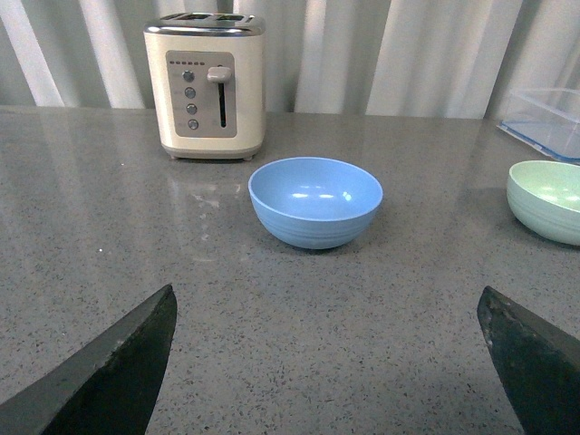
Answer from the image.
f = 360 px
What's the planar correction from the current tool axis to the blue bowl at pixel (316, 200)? Right: 0.9 inches, down: 4.7 inches
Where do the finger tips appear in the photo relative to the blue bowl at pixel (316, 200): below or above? Below
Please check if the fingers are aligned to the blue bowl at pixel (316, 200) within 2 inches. No
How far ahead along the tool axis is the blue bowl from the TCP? 11.9 inches
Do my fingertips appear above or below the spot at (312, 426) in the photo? Above
